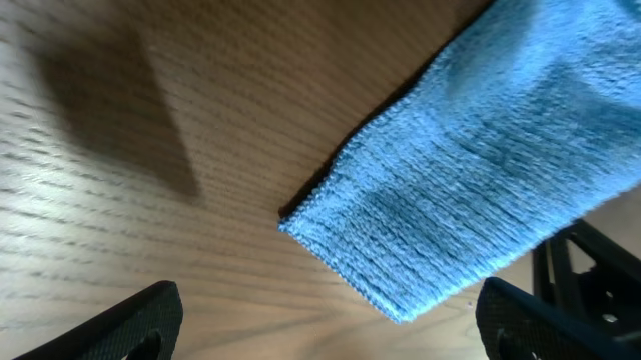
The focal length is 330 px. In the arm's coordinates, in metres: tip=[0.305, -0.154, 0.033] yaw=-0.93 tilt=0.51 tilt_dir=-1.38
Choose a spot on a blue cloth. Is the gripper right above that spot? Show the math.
Blue cloth: pixel (502, 149)
Going straight down, the gripper lands at: (266, 199)
Offset right in the image ≈ 0.100 m
Offset up in the image ≈ 0.009 m
Image right, in the arm's axes = (cos(yaw), sin(yaw)) = (cos(-0.93), sin(-0.93)) = (0.598, -0.802)
Image up, in the arm's axes = (-sin(yaw), cos(yaw)) = (0.802, 0.598)
Move = offset right × image right + offset up × image up = 0.100 × (0.598, -0.802) + 0.009 × (0.802, 0.598) = (0.067, -0.075) m
Target = tip + move = (0.305, -0.154) + (0.067, -0.075) = (0.372, -0.229) m
Length of the move = √(0.067² + (-0.075)²) = 0.101 m
Lined up (within 0.02 m)? 0.101 ≥ 0.02, so no
